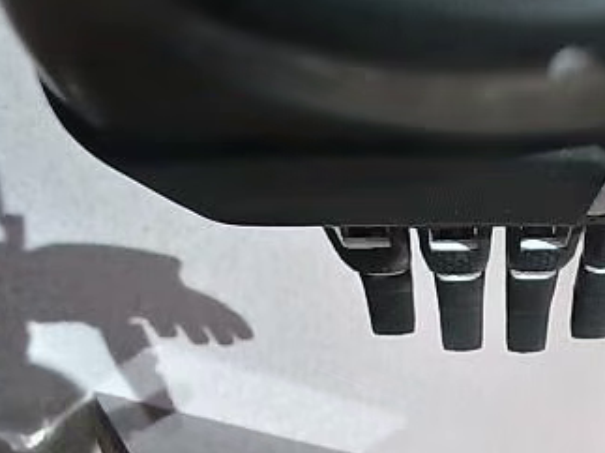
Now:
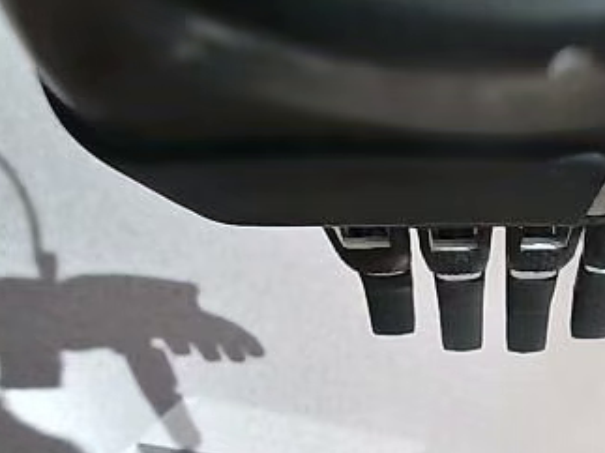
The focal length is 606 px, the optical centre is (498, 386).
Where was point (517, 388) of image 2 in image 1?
[504, 367]
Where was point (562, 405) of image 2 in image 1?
[549, 388]
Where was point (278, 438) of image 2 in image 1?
[249, 399]
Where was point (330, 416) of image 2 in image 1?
[307, 380]
